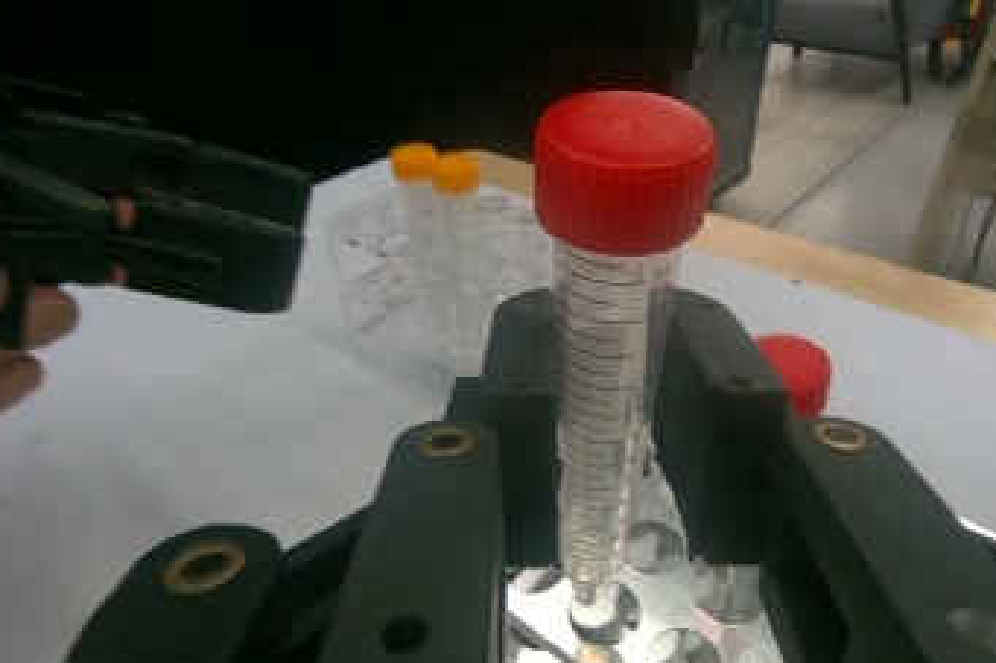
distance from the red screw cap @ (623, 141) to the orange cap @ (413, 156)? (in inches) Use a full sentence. The direct distance between the red screw cap @ (623, 141) and the orange cap @ (413, 156) works out to 9.6 in.
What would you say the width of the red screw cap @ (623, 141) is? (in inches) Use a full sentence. The breadth of the red screw cap @ (623, 141) is about 0.7 in.
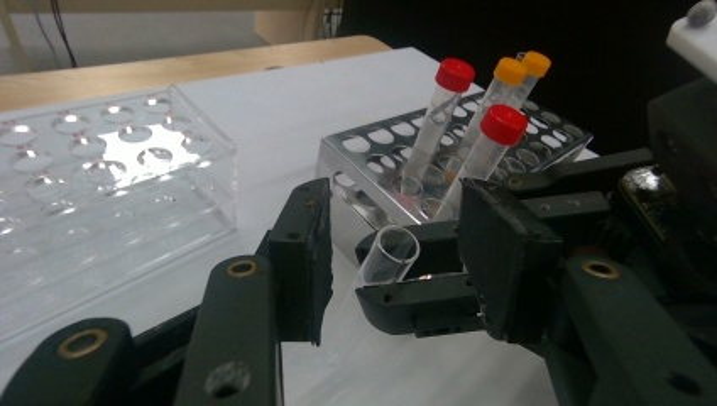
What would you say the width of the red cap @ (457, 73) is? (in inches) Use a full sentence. The breadth of the red cap @ (457, 73) is about 0.7 in.
